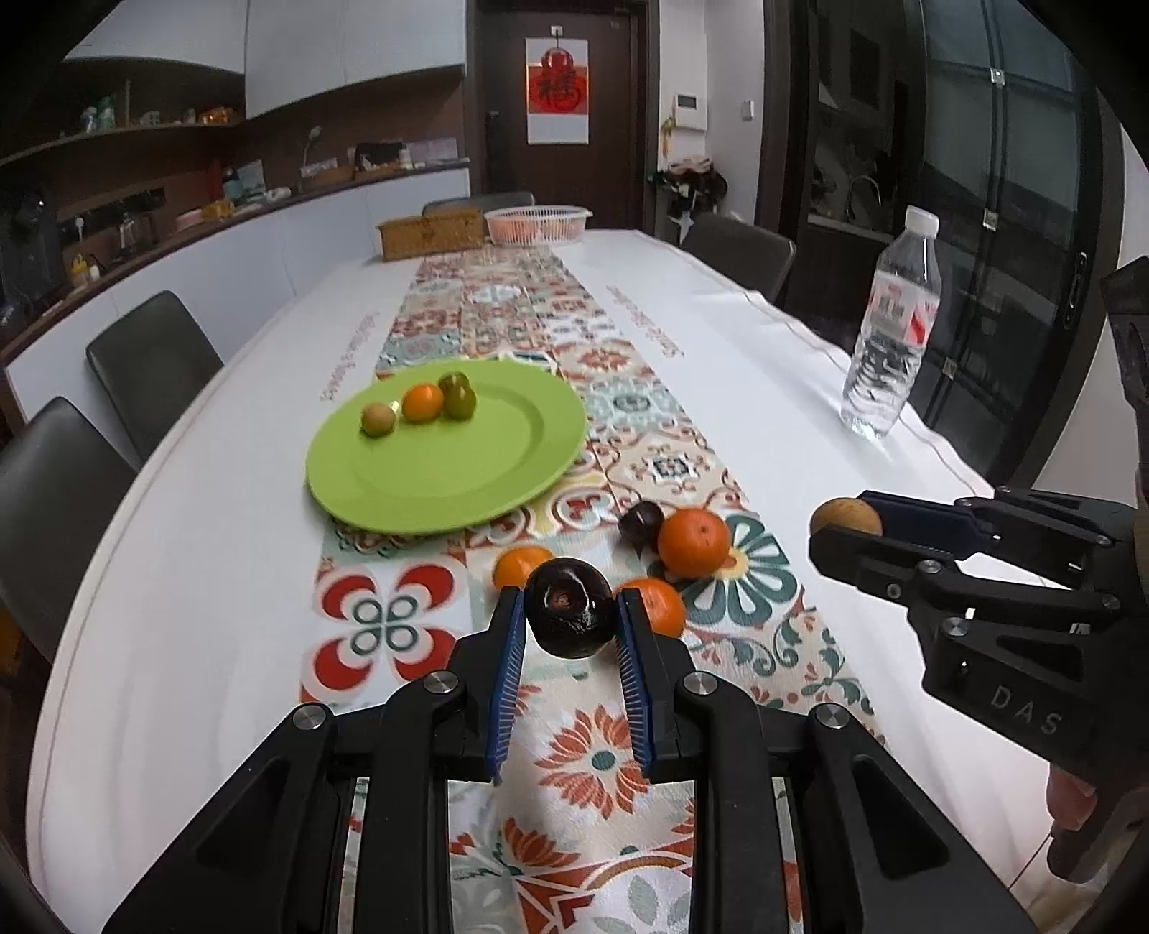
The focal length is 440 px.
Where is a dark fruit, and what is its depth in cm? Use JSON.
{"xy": [568, 601], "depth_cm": 10.8}
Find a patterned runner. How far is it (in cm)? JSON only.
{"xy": [572, 844], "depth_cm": 13.8}
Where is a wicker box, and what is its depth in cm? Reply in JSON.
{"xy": [404, 238], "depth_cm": 88.1}
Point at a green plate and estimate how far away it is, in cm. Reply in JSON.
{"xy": [444, 475], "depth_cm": 30.2}
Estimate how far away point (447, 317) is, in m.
0.560
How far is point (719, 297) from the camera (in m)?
0.635
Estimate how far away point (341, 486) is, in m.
0.279
